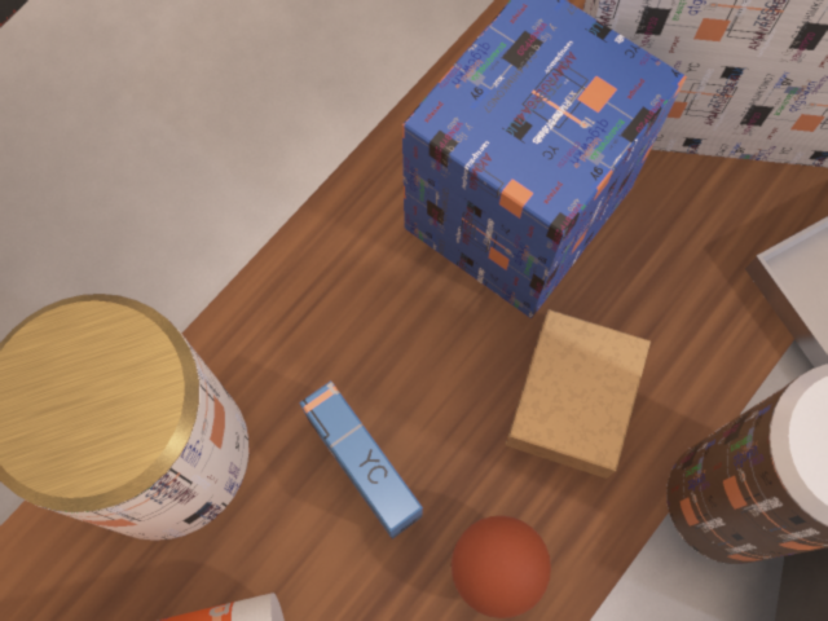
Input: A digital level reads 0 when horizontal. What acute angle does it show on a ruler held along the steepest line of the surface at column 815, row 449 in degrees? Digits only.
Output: 0
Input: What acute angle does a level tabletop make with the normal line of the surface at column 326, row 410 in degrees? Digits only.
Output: 90
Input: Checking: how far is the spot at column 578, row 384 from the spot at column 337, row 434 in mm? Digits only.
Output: 104
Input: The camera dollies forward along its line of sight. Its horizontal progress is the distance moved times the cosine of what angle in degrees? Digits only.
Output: 72
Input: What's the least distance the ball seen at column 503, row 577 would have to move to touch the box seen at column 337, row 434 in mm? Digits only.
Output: 18
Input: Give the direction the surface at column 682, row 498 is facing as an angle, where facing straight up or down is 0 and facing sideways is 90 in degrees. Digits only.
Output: 90
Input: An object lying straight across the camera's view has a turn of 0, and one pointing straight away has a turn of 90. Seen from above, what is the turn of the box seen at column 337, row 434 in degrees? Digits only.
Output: 54
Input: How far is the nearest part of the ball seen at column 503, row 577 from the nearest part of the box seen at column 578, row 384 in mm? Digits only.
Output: 31
